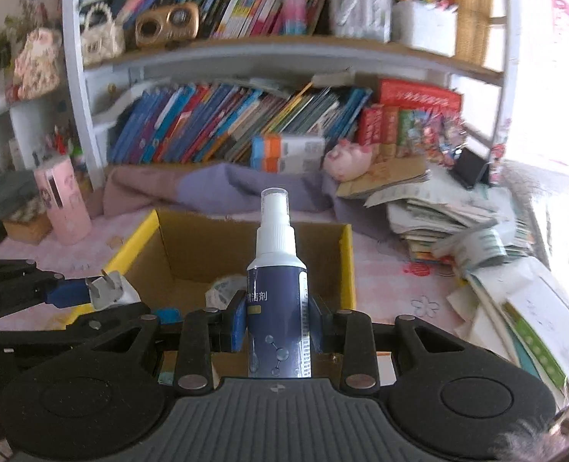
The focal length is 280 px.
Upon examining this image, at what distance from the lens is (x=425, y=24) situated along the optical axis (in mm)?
366

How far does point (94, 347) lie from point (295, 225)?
26.7cm

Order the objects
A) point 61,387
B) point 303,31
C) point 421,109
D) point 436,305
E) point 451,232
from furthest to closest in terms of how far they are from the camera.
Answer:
point 421,109, point 303,31, point 451,232, point 436,305, point 61,387

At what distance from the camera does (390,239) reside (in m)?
0.482

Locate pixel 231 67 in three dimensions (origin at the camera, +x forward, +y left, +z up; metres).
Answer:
(0.679, 0.141, 0.446)

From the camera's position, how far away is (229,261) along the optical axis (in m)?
0.360

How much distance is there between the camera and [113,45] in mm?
433

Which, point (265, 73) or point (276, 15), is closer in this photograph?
point (276, 15)

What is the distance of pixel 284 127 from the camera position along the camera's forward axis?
0.593 meters

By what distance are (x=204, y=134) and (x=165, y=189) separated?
0.177 metres

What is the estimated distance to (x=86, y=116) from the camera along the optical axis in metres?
0.512

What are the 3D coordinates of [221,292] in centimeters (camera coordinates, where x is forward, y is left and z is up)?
(32.4, 7.4, -7.2)

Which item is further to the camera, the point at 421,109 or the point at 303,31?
the point at 421,109

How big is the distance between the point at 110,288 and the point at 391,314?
32.8cm

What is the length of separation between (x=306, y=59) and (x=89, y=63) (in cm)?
53.7

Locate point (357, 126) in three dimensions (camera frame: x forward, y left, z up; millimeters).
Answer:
(589, -163, 231)

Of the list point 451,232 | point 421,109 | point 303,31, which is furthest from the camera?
point 421,109

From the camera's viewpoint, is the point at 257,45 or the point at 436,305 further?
the point at 257,45

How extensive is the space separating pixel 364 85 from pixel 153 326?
667 millimetres

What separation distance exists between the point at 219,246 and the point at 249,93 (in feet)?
1.248

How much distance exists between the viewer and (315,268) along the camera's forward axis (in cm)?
34.2

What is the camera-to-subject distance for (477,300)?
1.114ft

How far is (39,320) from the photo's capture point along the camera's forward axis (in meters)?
0.301
